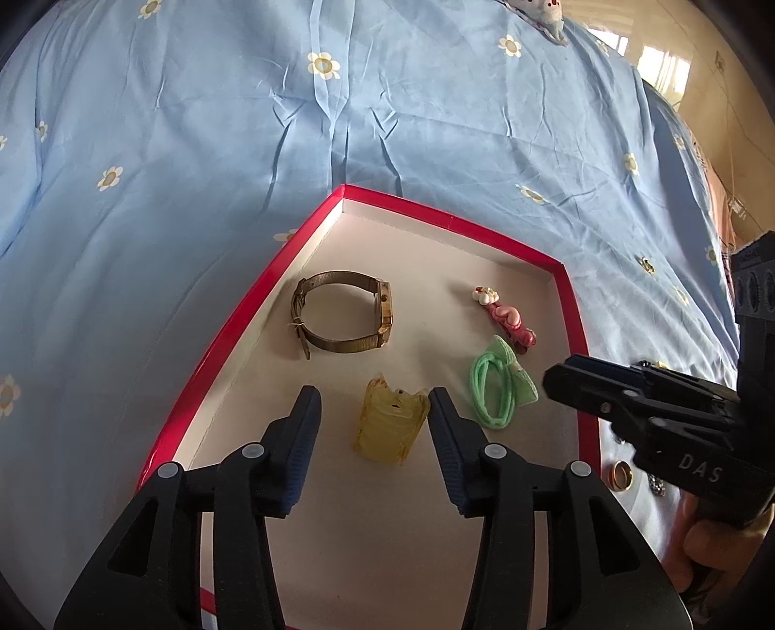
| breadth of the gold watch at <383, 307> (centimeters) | 5.6 |
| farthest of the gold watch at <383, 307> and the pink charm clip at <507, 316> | pink charm clip |
